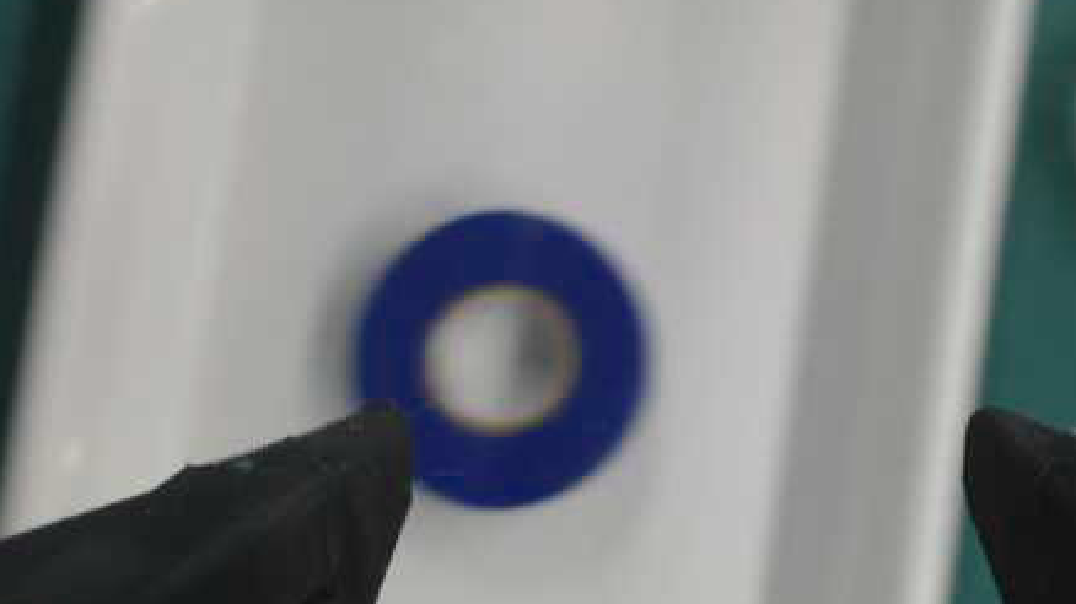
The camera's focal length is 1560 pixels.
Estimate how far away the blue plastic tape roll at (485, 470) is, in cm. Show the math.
True span: about 7.3 cm
Edges: (425, 236), (583, 476)
Span in pixels = sqrt((583 - 425)^2 + (476 - 236)^2) = 287 px
Depth = focal length * true span / span in pixels = 1560 * 7.3 / 287 = 39.7 cm
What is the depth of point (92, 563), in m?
0.113
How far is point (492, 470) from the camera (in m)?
0.391
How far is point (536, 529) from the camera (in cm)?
41.0
